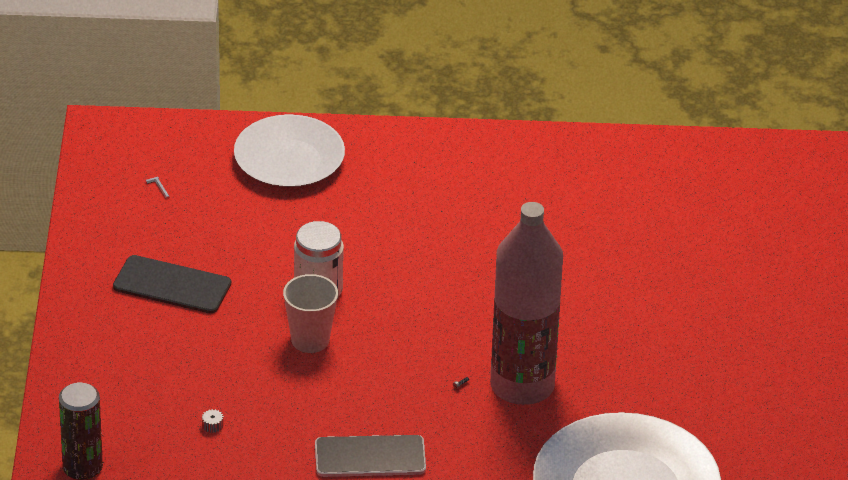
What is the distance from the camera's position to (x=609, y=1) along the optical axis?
714.4 cm

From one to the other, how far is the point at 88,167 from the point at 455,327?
0.62 metres

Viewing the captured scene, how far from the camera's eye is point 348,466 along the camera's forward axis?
495.7 cm

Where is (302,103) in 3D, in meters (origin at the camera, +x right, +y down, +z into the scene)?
(-0.223, -0.250, 6.894)

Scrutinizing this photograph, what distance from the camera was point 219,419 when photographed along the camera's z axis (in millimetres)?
5006

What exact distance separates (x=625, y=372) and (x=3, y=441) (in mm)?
1475

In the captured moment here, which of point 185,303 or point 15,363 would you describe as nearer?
point 185,303

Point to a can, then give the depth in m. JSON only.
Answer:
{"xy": [80, 431], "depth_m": 4.874}

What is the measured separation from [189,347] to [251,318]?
0.336ft

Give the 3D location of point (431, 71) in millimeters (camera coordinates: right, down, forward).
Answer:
(14, -313, 6972)

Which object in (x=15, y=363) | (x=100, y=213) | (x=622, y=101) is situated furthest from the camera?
(x=622, y=101)

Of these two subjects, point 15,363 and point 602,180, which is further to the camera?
point 15,363

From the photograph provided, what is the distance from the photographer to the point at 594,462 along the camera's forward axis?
4980 mm

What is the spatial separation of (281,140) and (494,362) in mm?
596

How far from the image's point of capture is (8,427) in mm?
6242

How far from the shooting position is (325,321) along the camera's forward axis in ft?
16.70

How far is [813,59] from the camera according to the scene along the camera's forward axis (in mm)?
7027

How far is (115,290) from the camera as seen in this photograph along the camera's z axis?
17.102ft

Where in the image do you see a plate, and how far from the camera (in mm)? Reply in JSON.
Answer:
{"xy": [289, 150], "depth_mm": 5444}
